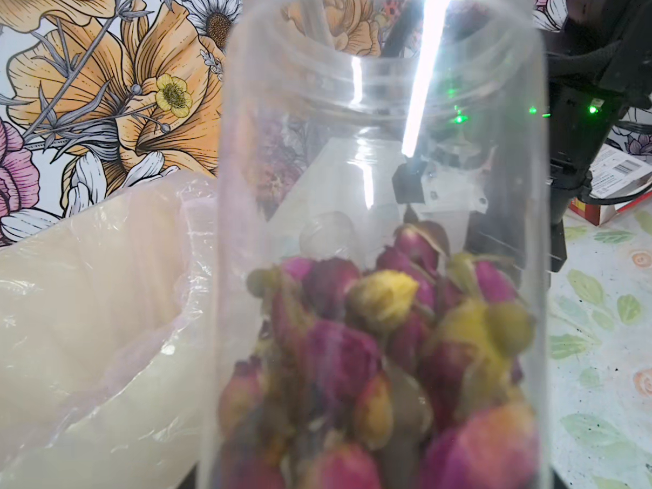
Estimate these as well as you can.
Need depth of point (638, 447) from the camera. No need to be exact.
30 cm
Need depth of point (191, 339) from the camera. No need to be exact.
19 cm
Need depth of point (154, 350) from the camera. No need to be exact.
18 cm
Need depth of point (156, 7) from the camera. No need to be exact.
56 cm
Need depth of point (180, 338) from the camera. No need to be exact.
19 cm
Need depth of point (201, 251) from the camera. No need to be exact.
23 cm
